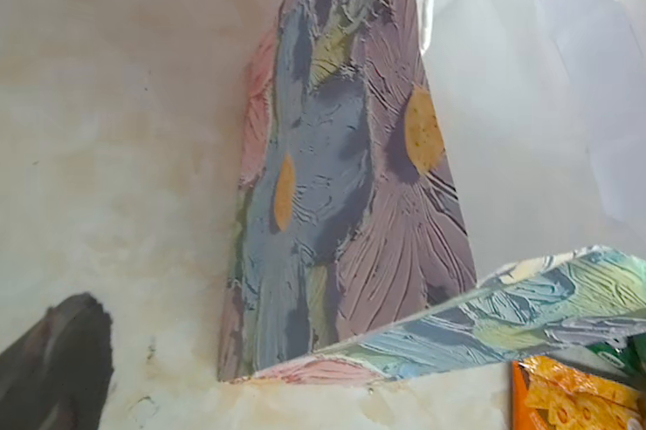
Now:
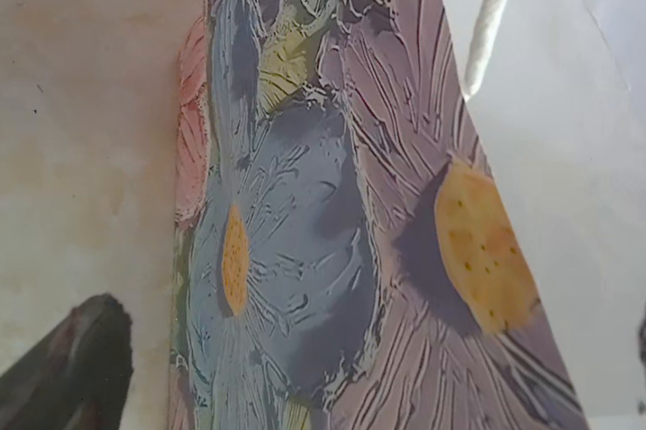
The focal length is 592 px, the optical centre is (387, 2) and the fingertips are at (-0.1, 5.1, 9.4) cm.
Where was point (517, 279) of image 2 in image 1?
[436, 141]
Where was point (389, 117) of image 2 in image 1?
[387, 73]
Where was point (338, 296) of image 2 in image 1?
[350, 192]
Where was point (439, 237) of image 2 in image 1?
[404, 133]
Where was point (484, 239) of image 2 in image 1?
[424, 124]
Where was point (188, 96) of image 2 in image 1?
[257, 90]
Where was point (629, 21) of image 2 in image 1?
[580, 49]
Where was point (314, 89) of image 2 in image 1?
[347, 68]
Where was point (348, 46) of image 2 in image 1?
[369, 37]
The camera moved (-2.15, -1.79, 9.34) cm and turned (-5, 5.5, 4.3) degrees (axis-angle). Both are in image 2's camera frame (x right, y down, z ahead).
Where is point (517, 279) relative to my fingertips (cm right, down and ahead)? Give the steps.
Match in image 1: (436, 141)
Lens distortion: small
Corrected for the turn = (436, 141) rotated by (5, -5.5, -4.3) degrees = (387, 85)
Parallax in y = 85 − 279 = -194 px
Pixels from centre = 85 − 2 = 83 px
Depth = (focal length × move down − pixels from centre × move ahead) / parallax = (592 × (-1.79) − 83 × 9.34) / (-194) = (-1059.68 − 775.22) / (-194) = -1834.9 / (-194) = 9.5 cm
Right of the camera ≈ 2.1 cm
Down from the camera ≈ 4.2 cm
Offset = (right, down, depth) − fingertips = (2.1, 4.2, 9.5) − (-0.1, 5.1, 9.4) = (2.2, -0.9, 0.1) cm
Would closing now pinch that exact spot? maybe
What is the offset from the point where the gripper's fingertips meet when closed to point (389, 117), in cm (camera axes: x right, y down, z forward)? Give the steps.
Match in image 1: (387, 73)
Lens distortion: small
Corrected for the turn = (387, 73) rotated by (5, -5.5, -4.3) degrees = (334, 23)
Parallax in y = 23 − 117 = -94 px
Pixels from centre = 23 − 2 = 21 px
Depth = (focal length × move down − pixels from centre × move ahead) / parallax = (592 × (-1.79) − 21 × 9.34) / (-94) = (-1059.68 − 196.14) / (-94) = -1255.82 / (-94) = 13.4 cm
Right of the camera ≈ 0.1 cm
Down from the camera ≈ 2.4 cm
Offset = (right, down, depth) − fingertips = (0.1, 2.4, 13.4) − (-0.1, 5.1, 9.4) = (0.2, -2.7, 4.0) cm
Would closing now pinch that exact spot? no
